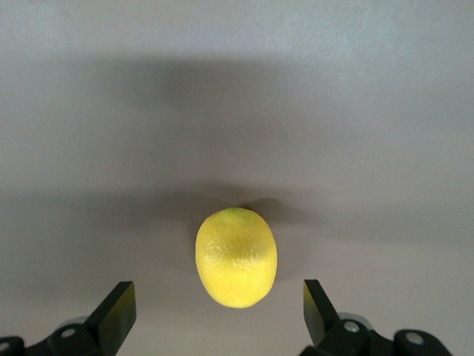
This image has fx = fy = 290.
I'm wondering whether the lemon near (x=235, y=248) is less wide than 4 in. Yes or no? Yes.
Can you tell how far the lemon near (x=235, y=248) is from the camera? Maybe 19.3 cm.
